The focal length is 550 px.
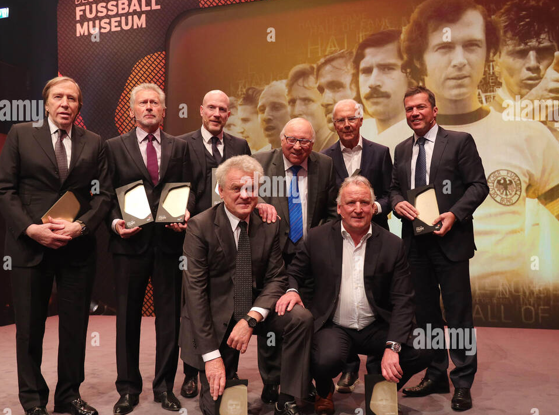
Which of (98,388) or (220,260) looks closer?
(220,260)

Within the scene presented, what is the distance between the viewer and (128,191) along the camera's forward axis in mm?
3068

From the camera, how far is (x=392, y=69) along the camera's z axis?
18.5 feet

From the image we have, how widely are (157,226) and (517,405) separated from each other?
2243 mm

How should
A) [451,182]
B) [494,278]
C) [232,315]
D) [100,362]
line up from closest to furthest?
[232,315] → [451,182] → [100,362] → [494,278]

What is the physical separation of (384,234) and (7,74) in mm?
5037

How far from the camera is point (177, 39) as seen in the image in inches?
243

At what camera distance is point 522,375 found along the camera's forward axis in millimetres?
3657

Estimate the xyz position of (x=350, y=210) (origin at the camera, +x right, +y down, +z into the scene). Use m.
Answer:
(0.36, 0.02, 2.81)

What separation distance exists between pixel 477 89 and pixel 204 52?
293 centimetres

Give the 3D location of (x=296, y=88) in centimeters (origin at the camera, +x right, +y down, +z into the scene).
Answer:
(18, -127, 589)

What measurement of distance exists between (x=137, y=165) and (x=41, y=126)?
0.55m

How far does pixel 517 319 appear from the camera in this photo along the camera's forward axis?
5245mm

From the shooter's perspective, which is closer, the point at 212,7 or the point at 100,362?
the point at 100,362

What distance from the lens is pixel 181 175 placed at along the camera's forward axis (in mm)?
3284

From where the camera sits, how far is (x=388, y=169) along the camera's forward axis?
11.8 feet

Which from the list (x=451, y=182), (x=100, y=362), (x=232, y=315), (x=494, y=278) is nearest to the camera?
(x=232, y=315)

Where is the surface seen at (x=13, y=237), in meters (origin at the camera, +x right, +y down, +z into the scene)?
(-1.37, 0.16, 2.80)

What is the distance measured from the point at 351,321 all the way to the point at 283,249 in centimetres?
57

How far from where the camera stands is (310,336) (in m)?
2.75

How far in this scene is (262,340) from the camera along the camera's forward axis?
2927 mm

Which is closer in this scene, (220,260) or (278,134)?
(220,260)

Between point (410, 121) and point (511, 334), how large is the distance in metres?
2.71
